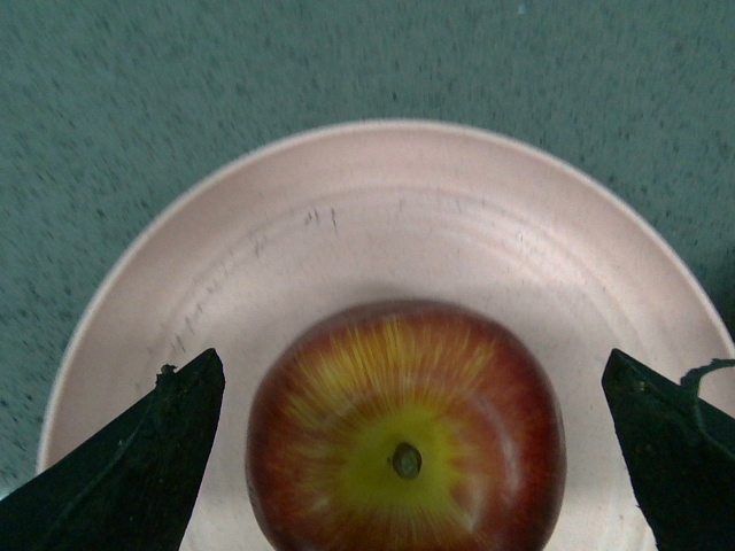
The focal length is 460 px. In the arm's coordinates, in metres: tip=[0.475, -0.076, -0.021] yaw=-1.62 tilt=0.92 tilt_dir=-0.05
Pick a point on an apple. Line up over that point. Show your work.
Apple: at (404, 431)
Where the gripper would land: (413, 365)
Error right in the image ≈ -0.002 m
Error up in the image ≈ -0.014 m
Image right, in the arm's axes = (cos(yaw), sin(yaw)) = (cos(-1.62), sin(-1.62)) = (-0.049, -0.999)
Image up, in the arm's axes = (-sin(yaw), cos(yaw)) = (0.999, -0.049)
Move = error right × image right + error up × image up = -0.002 × (-0.049, -0.999) + (-0.014) × (0.999, -0.049) = (-0.014, 0.003) m
New position = tip + move = (0.475, -0.076) + (-0.014, 0.003) = (0.461, -0.073) m
Length of the move = √((-0.014)² + 0.003²) = 0.014 m
Lined up already (within 0.02 m)? 0.014 < 0.02, so yes
